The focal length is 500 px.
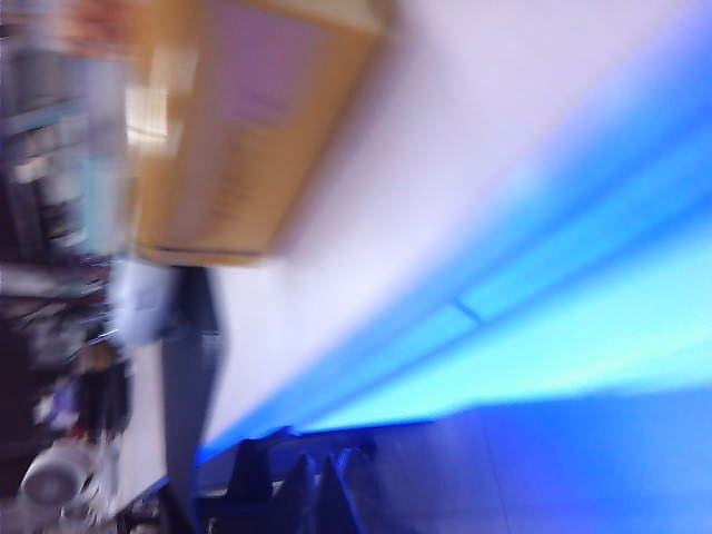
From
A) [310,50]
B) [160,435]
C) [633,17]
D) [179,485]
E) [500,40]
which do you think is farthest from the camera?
[160,435]

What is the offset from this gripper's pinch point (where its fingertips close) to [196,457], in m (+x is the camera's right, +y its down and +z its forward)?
(-0.124, 0.117, 0.313)

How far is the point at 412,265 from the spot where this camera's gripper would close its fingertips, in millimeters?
57

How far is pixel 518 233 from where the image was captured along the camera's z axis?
10.2 cm

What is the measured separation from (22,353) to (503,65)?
5.588 ft

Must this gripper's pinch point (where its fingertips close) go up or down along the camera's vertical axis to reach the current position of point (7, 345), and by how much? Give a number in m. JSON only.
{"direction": "down", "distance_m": 0.181}

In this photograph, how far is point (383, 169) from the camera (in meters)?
0.145

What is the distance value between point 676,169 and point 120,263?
0.386m

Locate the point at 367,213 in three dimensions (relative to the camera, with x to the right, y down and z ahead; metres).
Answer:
(0.002, -0.016, 0.154)

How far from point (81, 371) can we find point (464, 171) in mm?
1740

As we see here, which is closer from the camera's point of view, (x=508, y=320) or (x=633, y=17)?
(x=633, y=17)

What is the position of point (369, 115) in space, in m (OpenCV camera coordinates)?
(0.002, -0.045, 0.151)

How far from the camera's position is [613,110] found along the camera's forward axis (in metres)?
0.081

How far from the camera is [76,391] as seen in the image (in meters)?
1.619

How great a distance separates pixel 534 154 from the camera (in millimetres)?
95

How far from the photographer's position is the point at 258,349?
0.852 feet

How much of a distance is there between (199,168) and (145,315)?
275 mm

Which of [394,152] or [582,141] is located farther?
[394,152]

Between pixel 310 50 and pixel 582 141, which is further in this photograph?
pixel 310 50

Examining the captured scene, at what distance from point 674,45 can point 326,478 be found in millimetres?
86

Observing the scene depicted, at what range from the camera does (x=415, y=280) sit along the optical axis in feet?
0.435

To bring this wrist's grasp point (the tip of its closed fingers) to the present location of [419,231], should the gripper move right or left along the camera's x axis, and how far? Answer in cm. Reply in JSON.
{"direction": "right", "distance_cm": 2.4}

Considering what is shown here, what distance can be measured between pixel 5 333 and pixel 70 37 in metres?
1.257

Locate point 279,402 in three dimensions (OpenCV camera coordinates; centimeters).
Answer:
(-3.8, 6.3, 23.5)

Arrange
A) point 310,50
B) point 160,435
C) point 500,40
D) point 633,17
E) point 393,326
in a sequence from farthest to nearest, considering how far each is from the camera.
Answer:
1. point 160,435
2. point 393,326
3. point 310,50
4. point 500,40
5. point 633,17

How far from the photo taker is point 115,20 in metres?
0.369

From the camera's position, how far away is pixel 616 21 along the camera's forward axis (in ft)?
0.261
